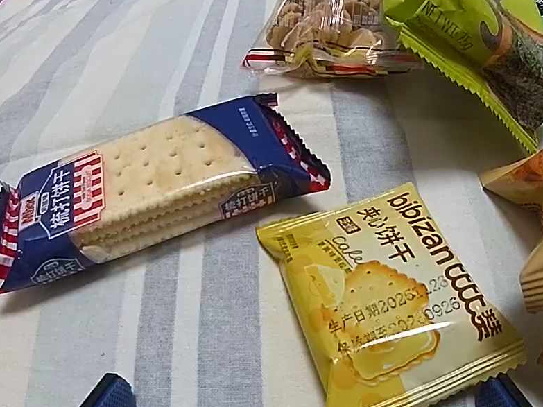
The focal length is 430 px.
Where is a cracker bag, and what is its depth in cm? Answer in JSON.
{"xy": [401, 329], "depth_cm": 10.6}
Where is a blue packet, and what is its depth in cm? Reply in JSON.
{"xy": [185, 172], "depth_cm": 13.1}
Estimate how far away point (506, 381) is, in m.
0.10
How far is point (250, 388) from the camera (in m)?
0.11
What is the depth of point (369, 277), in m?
0.12
